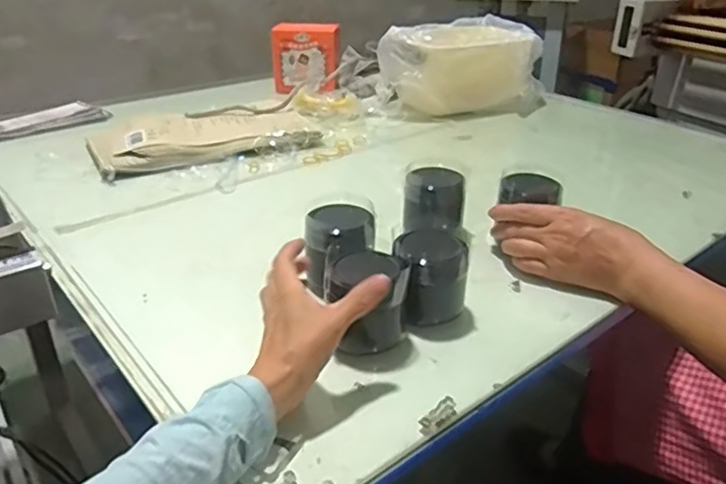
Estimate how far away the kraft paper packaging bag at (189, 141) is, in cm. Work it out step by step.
Endpoints: (90, 154), (306, 117)
True size ~ 34.0 cm
Apparent size = sqrt((306 - 90)**2 + (154 - 117)**2) = 219 px
Focal length ~ 610 px
Distance from the camera = focal length * true size / apparent size = 610 * 34.0 / 219 = 94.7 cm
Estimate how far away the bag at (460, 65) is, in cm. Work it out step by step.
Endpoints: (380, 71), (542, 52)
True size ~ 29.5 cm
Apparent size = sqrt((542 - 380)**2 + (71 - 52)**2) = 163 px
Distance from the camera = focal length * true size / apparent size = 610 * 29.5 / 163 = 110.4 cm
